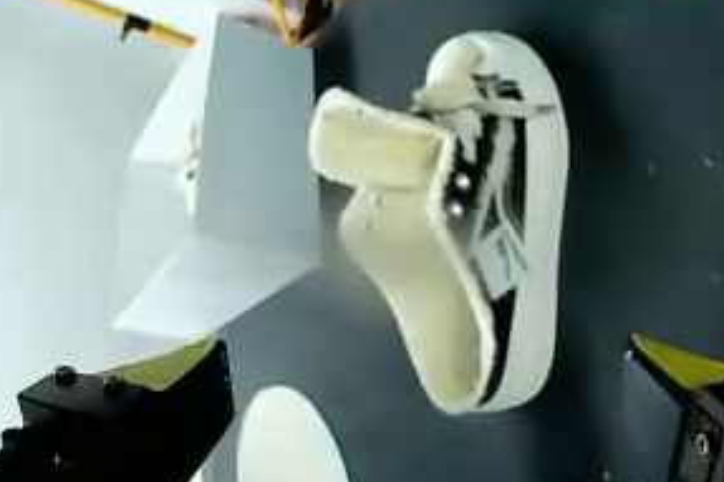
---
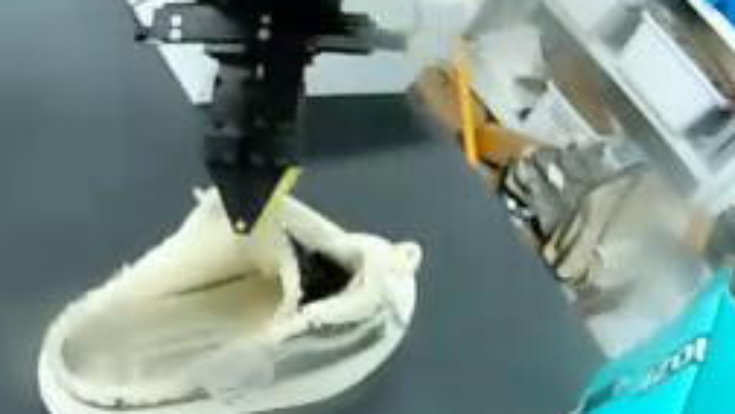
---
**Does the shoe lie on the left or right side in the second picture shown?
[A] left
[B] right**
[A] left

